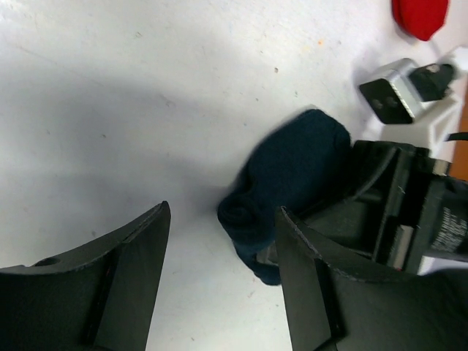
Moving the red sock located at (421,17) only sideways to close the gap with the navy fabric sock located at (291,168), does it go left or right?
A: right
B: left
B
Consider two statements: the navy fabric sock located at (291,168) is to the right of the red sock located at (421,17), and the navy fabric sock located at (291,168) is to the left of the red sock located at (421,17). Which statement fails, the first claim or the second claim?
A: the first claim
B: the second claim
A
